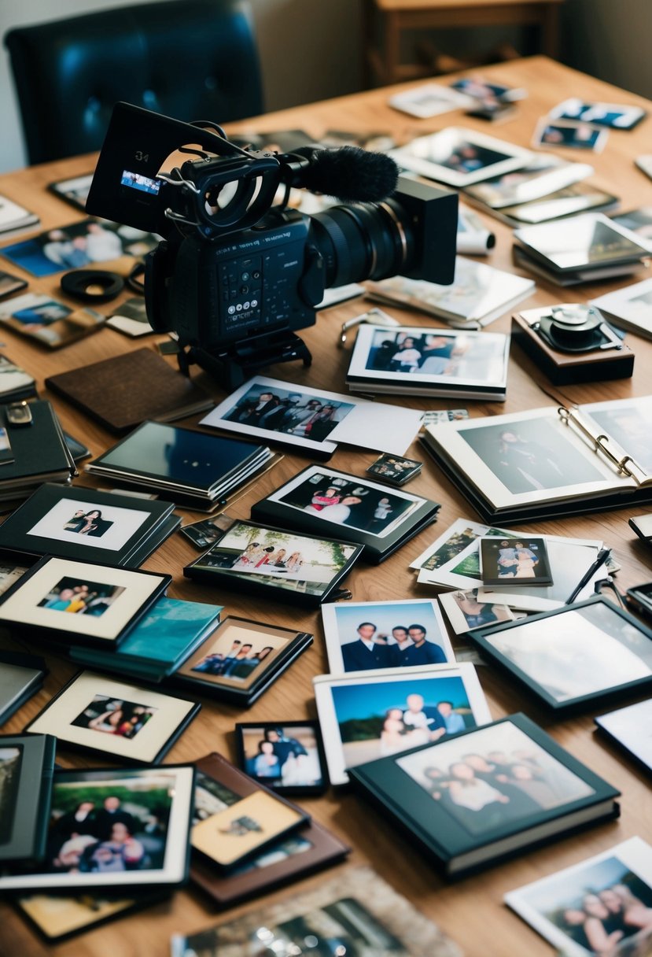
the photograph @ 314,417 actual length: 0.6 ft.
gripper opening for the camera lens @ 362,242: 0.3 ft.
the photograph @ 314,417 camera range: 4.7 ft.
